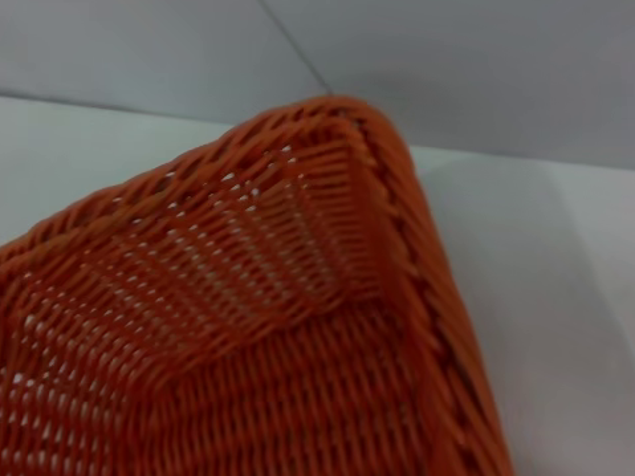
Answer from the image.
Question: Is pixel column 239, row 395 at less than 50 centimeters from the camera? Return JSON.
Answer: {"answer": true}

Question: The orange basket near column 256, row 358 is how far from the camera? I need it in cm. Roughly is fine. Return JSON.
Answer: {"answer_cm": 36}

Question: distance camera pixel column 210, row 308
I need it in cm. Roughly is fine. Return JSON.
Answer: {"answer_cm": 36}

